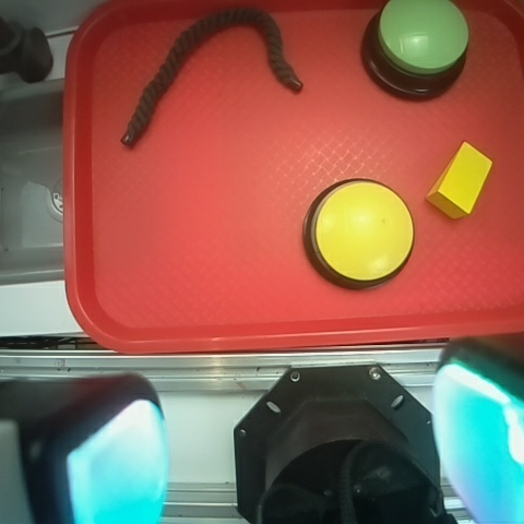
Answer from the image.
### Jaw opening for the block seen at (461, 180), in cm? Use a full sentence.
To grasp the block seen at (461, 180), the gripper must open about 3.4 centimeters.

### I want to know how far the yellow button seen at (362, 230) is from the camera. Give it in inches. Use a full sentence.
The camera sees the yellow button seen at (362, 230) at a depth of 10.3 inches.

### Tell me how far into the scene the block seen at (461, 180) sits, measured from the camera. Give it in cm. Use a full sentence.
The distance from the camera to the block seen at (461, 180) is 27.7 centimeters.

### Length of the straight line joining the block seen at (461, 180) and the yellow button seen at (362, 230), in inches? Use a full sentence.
The direct distance between the block seen at (461, 180) and the yellow button seen at (362, 230) works out to 3.6 inches.

